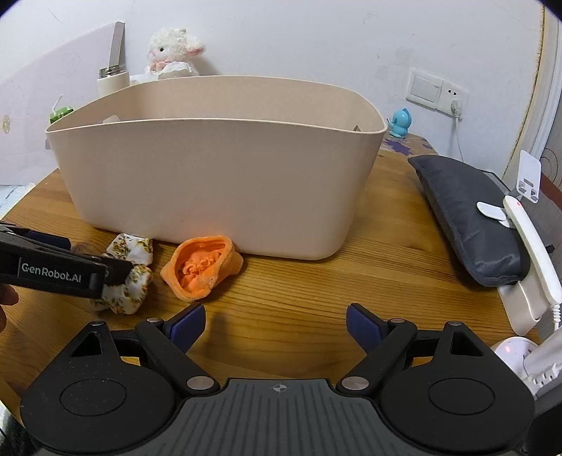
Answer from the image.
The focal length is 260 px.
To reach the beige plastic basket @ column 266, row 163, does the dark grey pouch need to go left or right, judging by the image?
left
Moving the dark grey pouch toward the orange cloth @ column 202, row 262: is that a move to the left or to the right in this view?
left
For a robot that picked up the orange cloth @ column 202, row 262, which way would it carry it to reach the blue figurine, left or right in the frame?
right
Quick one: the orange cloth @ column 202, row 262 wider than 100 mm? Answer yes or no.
no
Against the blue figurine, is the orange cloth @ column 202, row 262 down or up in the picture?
down
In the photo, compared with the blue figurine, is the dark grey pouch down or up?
down
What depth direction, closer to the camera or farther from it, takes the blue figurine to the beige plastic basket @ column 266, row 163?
closer
